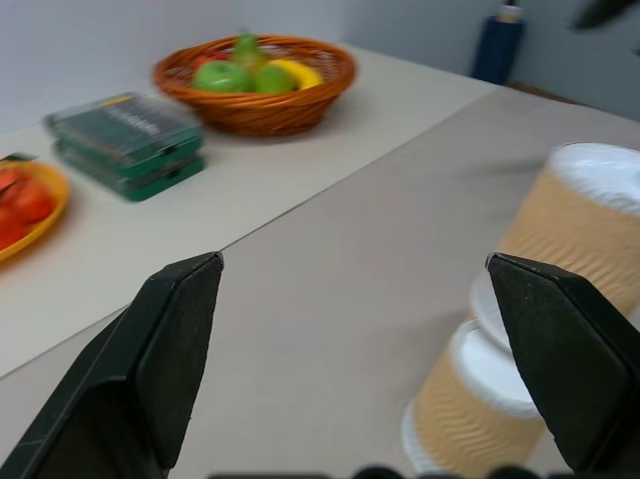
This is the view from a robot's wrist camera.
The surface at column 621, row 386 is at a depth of 60mm.
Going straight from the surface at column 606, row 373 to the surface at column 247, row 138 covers 508mm.
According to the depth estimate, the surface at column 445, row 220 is 398mm from the camera.
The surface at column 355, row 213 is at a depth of 406mm.
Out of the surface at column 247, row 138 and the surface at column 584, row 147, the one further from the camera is the surface at column 247, row 138.
